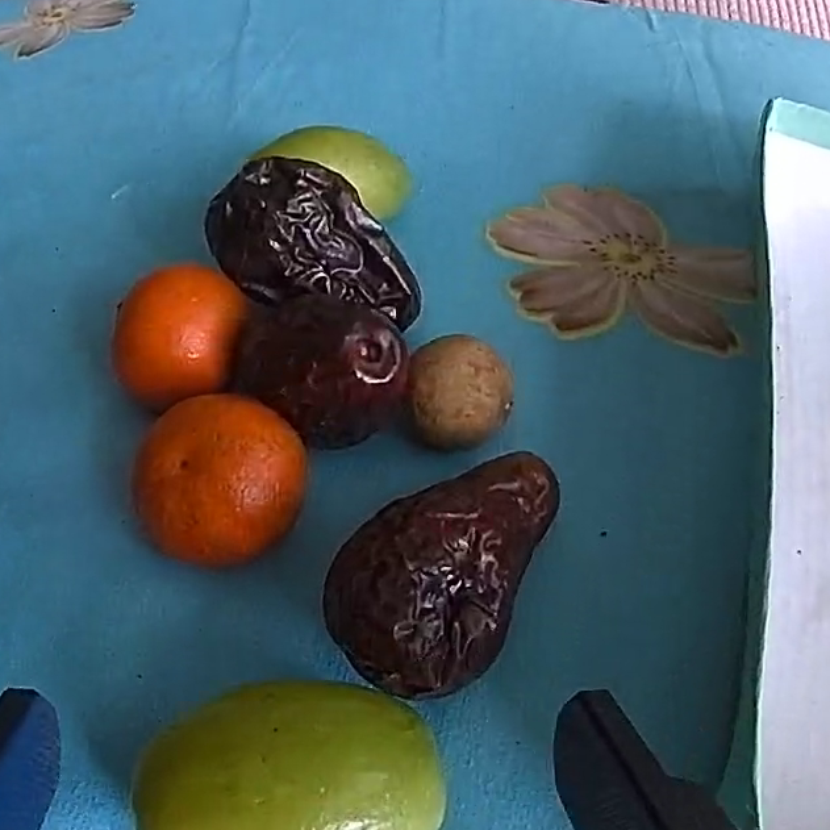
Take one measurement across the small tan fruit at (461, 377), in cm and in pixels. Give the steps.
Actual size ≈ 2.4 cm
Opposite edges: (461, 334), (461, 449)
Apparent size = 449 - 334 = 115 px
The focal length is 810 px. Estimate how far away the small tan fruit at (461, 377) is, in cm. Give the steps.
Distance from the camera = focal length * actual size / apparent size = 810 * 2.4 / 115 = 16.9 cm
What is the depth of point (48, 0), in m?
0.365
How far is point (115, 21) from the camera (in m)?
0.338
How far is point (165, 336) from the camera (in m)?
0.175
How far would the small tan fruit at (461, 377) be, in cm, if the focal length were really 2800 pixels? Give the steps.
Distance from the camera = focal length * actual size / apparent size = 2800 * 2.4 / 115 = 58.4 cm
